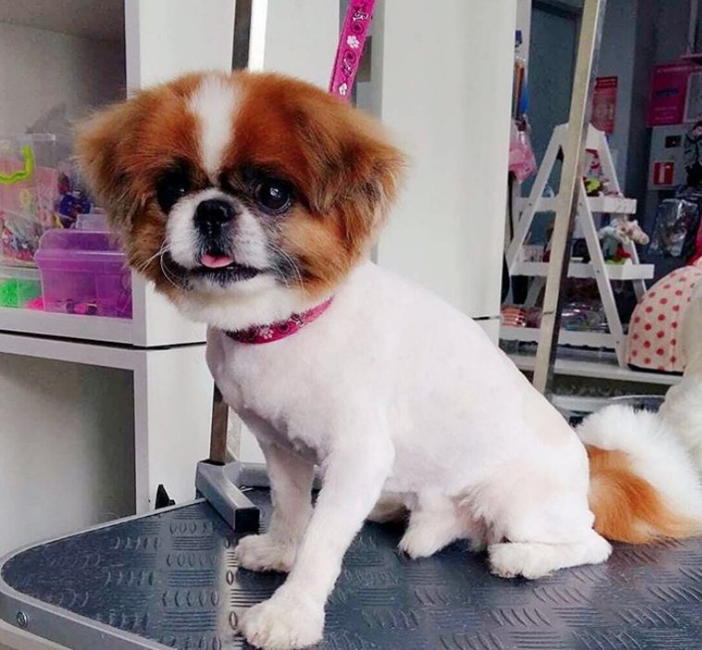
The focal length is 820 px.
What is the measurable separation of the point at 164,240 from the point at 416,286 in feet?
0.84

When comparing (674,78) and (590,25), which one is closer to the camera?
(590,25)

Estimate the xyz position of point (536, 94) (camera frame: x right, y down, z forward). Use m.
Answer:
(0.53, -0.65, 2.34)

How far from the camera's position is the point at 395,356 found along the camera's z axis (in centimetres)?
73

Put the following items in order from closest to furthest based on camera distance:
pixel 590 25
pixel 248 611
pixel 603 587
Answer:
pixel 248 611 → pixel 603 587 → pixel 590 25

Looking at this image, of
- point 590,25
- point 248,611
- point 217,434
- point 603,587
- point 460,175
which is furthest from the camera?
point 460,175

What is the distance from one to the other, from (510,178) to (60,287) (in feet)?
4.04

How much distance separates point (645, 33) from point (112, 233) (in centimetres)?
192

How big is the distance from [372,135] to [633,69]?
181 centimetres

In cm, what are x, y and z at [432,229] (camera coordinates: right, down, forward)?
(14, -17, 145)

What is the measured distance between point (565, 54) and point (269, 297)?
6.53 feet

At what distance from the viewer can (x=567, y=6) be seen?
2.33 m

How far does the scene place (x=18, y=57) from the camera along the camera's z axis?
128cm

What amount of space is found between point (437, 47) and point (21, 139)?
0.68m

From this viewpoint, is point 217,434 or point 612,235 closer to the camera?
point 217,434

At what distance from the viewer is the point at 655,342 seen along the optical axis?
5.66ft

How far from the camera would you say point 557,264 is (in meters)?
1.29

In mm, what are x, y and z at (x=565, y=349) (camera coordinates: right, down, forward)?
(522, 60, 2006)

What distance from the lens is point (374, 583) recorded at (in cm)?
77

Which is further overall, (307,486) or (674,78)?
(674,78)

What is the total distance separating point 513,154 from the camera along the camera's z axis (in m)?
1.94

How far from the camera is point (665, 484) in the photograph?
92 cm

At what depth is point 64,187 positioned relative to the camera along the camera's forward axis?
3.76 ft
